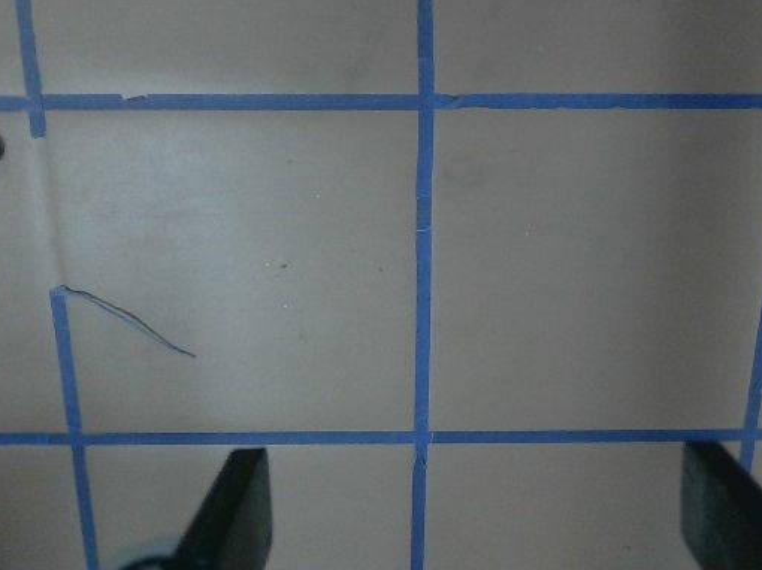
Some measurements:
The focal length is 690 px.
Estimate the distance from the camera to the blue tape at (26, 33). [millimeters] The blue tape at (26, 33) appears at a camera distance of 425mm.
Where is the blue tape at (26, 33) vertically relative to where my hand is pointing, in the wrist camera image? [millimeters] In the wrist camera image, the vertical offset of the blue tape at (26, 33) from the gripper's pointing line is 140mm up.
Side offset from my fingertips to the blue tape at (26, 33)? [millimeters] Measured left/right from the fingertips, the blue tape at (26, 33) sits 256mm to the left.
